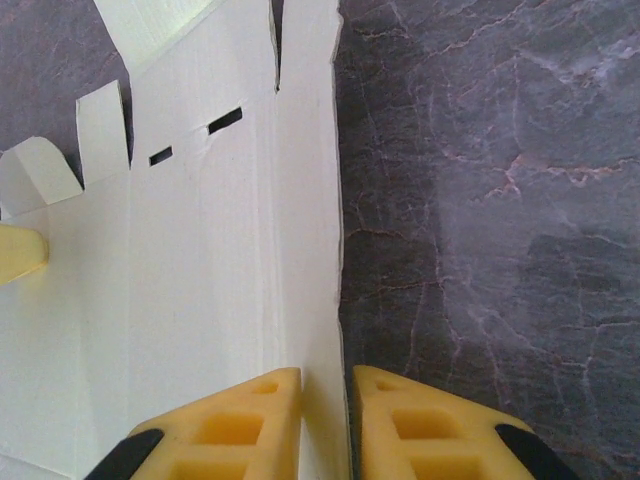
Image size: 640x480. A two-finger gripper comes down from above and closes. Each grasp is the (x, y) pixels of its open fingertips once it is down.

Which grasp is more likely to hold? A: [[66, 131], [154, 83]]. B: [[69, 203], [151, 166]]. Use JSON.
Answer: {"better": "A", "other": "slips"}

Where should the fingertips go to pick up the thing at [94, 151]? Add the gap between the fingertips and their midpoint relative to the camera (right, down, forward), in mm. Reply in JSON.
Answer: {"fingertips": [[74, 152], [144, 116]], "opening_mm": 61, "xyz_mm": [-109, -51, 194]}

